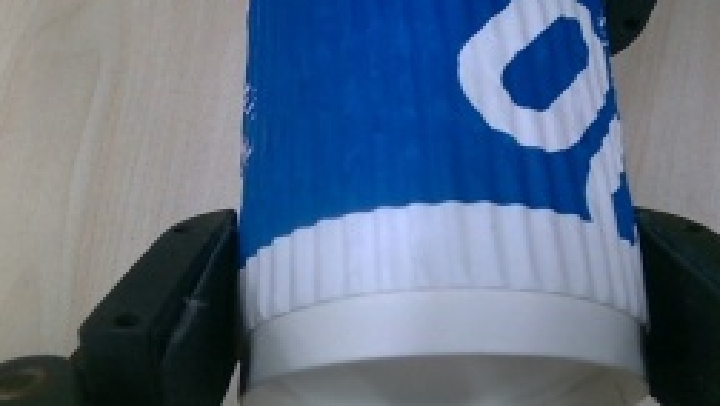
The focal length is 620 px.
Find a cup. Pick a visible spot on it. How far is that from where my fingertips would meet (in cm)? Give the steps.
Where the fingertips would meet: pixel (425, 253), depth ≈ 11.4 cm
Cup: pixel (444, 290), depth ≈ 6.5 cm
Forward = object depth − fingertip depth = 6.5 − 11.4 = -4.9 cm
Right of the fingertips ≈ -0.2 cm
Down from the fingertips ≈ 0.1 cm
Total distance = √(forward² + right² + down²) = √((-4.9)² + (-0.2)² + 0.1²) = 4.9 cm
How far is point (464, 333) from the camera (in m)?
0.064
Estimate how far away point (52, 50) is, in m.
0.204
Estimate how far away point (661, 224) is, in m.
0.085
